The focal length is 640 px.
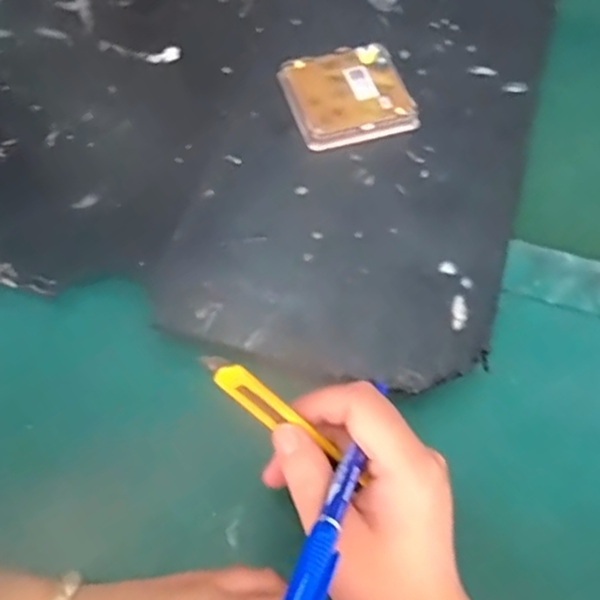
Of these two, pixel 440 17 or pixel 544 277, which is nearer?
pixel 544 277

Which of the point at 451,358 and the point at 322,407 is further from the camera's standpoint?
the point at 451,358

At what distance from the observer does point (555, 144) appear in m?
0.459

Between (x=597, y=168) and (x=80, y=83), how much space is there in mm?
367

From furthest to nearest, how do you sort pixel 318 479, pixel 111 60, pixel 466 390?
pixel 111 60, pixel 466 390, pixel 318 479

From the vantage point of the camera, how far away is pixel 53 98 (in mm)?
458

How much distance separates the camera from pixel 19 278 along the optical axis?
1.236 ft

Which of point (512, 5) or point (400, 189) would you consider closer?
point (400, 189)

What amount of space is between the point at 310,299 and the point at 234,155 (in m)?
0.122

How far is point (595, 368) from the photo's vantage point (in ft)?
1.213

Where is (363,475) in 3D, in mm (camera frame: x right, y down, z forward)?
(27, 75, 269)

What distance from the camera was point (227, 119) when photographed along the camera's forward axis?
0.452 m

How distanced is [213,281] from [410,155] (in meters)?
0.163

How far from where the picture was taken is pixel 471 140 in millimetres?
454

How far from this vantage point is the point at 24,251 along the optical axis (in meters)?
0.389

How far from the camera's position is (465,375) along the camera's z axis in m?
0.351

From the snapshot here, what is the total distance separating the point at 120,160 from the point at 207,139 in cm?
6.0

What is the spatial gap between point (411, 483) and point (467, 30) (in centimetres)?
37.0

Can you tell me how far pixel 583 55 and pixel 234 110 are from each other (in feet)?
0.876

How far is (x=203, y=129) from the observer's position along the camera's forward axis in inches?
17.51

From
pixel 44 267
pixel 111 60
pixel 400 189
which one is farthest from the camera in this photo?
pixel 111 60

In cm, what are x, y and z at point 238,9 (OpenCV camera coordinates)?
(-4.8, -22.1, 50.6)

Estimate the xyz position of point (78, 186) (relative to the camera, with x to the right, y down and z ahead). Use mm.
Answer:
(-143, -72, 413)
